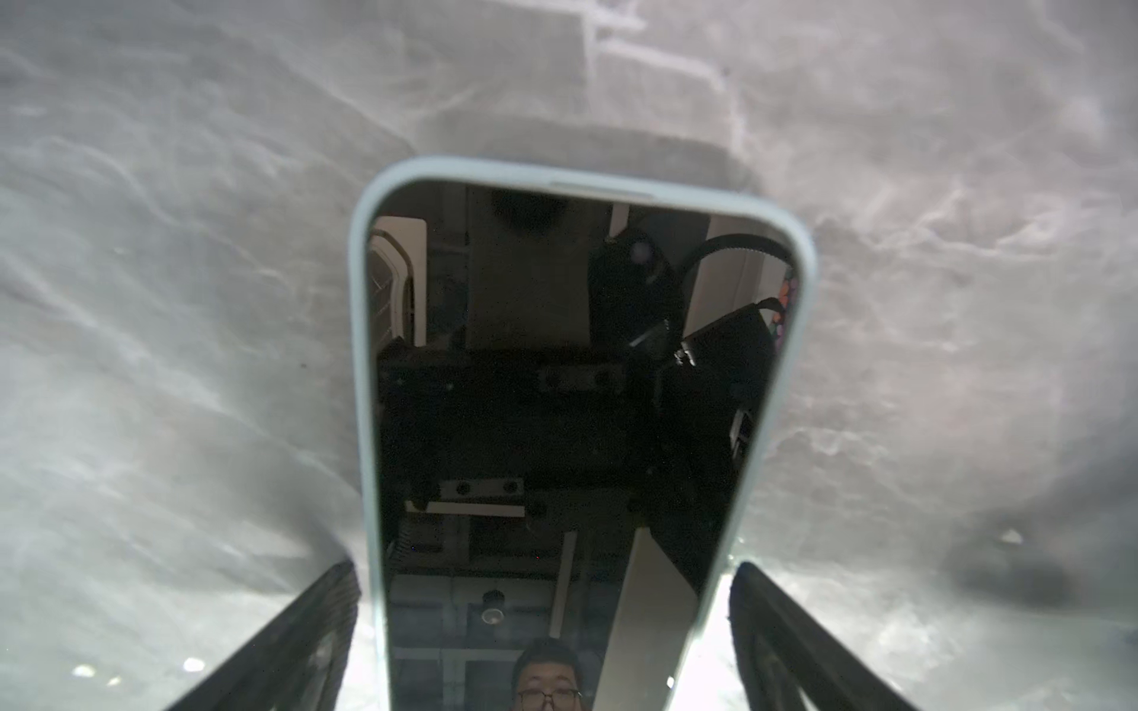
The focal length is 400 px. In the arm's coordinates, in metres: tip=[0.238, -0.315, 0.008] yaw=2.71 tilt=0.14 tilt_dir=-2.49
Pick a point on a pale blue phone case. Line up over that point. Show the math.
Pale blue phone case: at (363, 369)
Spot straight below the gripper: (543, 589)
Offset right in the image ≈ -0.033 m
Offset up in the image ≈ 0.053 m
Image right, in the arm's axes = (cos(yaw), sin(yaw)) = (cos(2.71), sin(2.71)) = (-0.908, 0.418)
Image up, in the arm's axes = (-sin(yaw), cos(yaw)) = (-0.418, -0.908)
Move = offset right × image right + offset up × image up = -0.033 × (-0.908, 0.418) + 0.053 × (-0.418, -0.908) = (0.008, -0.062) m
Goal = tip + move = (0.238, -0.315) + (0.008, -0.062) = (0.246, -0.377) m
Length of the move = √(0.008² + (-0.062)²) = 0.063 m
Lined up already (within 0.02 m)? 0.063 ≥ 0.02, so no
